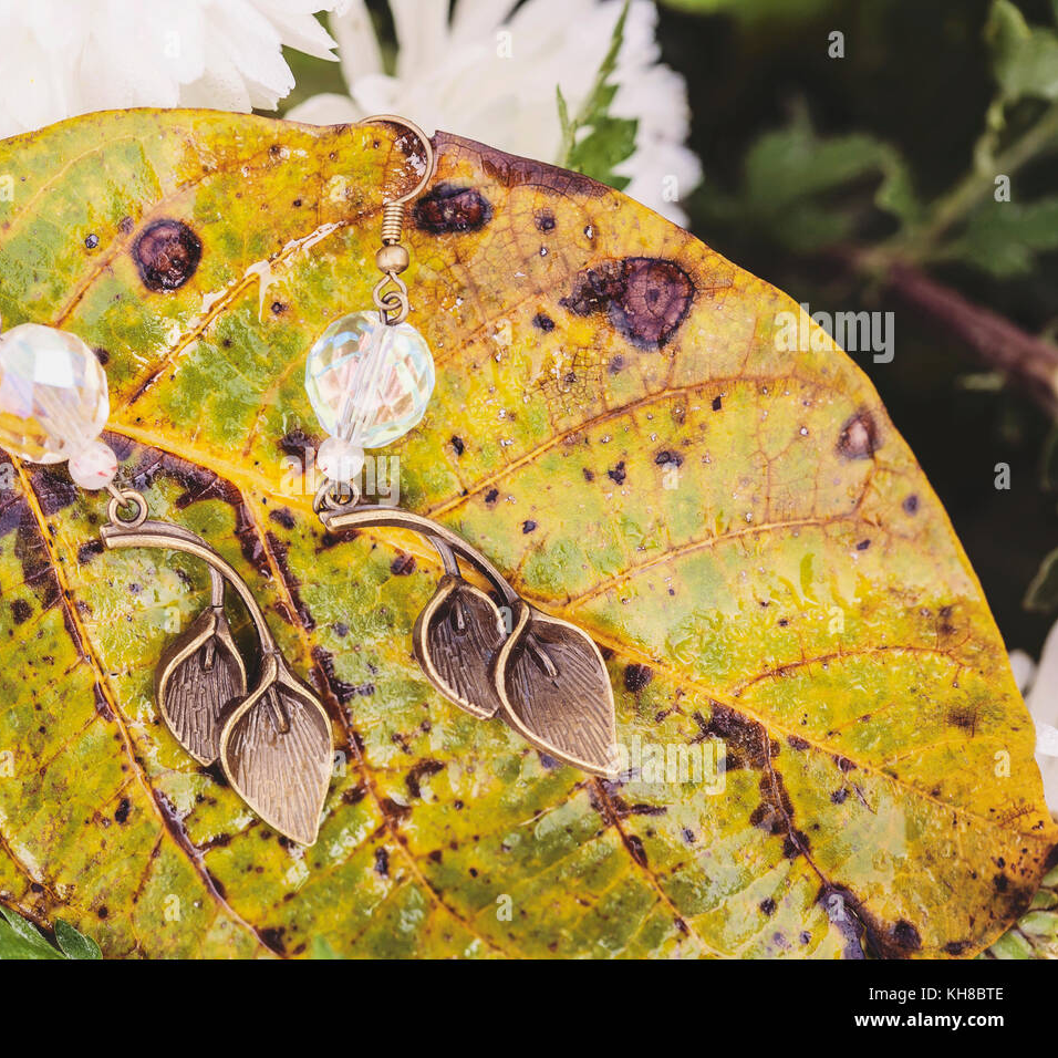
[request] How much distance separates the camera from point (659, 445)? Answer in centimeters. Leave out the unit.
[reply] 10.5
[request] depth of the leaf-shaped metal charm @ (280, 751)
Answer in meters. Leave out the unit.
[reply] 0.103
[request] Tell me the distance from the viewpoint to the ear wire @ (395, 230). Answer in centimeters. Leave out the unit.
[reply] 10.1
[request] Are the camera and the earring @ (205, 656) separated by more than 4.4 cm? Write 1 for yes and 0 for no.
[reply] 1
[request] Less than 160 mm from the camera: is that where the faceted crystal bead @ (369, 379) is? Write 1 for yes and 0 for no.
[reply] 1
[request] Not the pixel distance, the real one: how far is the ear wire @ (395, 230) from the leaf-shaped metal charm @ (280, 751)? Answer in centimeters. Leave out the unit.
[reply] 4.2
